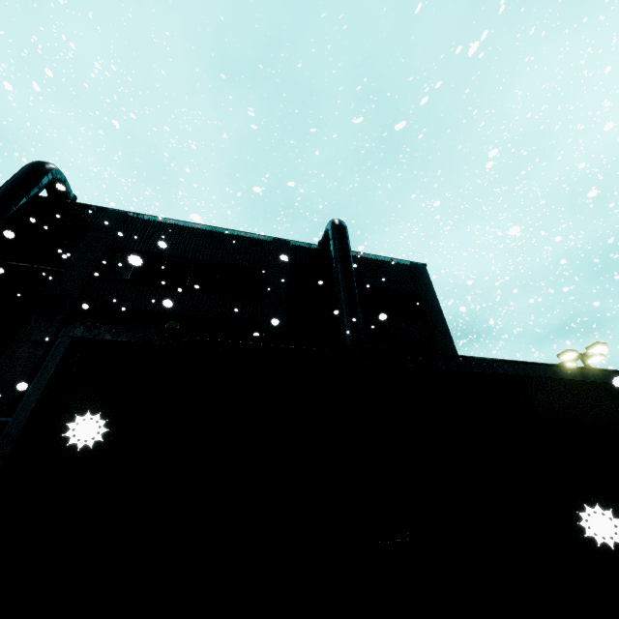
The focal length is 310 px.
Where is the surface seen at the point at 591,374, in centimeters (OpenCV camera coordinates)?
(401, 93, 440)

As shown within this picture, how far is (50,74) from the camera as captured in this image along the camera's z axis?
6.47 metres

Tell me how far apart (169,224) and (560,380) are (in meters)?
16.1

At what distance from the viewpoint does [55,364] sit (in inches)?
120

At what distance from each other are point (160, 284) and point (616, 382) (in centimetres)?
1384

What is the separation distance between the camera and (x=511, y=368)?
4.18 m

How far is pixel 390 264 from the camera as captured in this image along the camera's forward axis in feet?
57.7

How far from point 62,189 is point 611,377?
35.5 feet

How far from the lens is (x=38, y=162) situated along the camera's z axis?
13.3 m

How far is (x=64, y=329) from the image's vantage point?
10.9 feet

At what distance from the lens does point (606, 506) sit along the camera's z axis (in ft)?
10.7

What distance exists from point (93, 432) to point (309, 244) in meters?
15.9

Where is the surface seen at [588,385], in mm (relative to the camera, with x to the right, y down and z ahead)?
(3856, 1049, 4277)

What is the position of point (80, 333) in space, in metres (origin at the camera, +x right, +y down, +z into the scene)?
(-2.43, 0.25, 3.29)

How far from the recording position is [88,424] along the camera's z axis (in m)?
1.30

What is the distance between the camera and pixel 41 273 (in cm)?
1206
